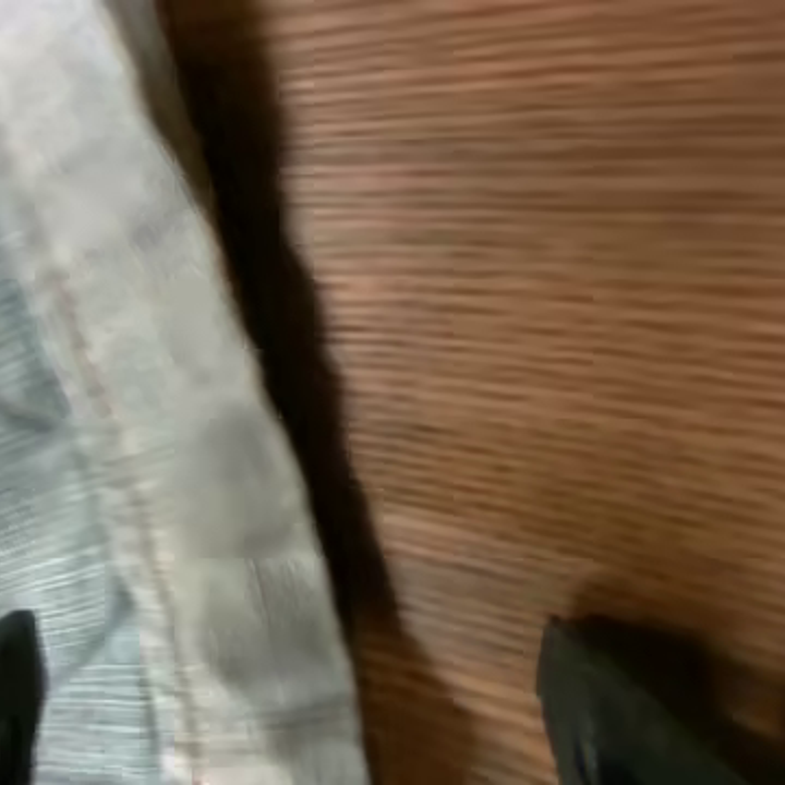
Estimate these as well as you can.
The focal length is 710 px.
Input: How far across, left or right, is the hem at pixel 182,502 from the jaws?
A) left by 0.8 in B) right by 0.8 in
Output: A) left by 0.8 in
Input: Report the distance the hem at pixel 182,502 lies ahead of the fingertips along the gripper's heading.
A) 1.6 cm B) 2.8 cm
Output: B) 2.8 cm
